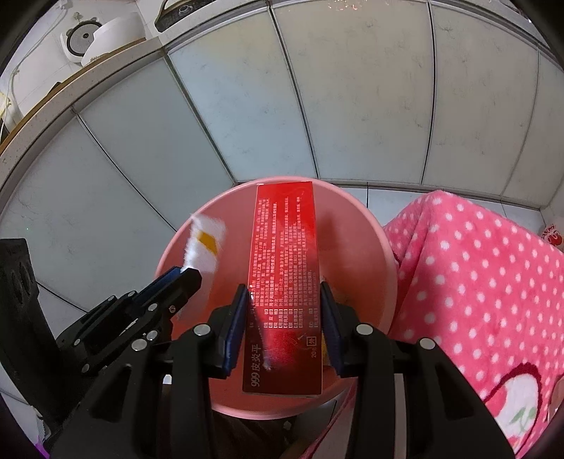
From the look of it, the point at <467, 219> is 13 cm from the camera.
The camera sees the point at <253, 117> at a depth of 64 cm.
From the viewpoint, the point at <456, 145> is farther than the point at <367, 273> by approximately 31 cm.
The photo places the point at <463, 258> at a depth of 12 cm.
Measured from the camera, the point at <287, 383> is 9 cm away.
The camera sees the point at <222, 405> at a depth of 11 cm.
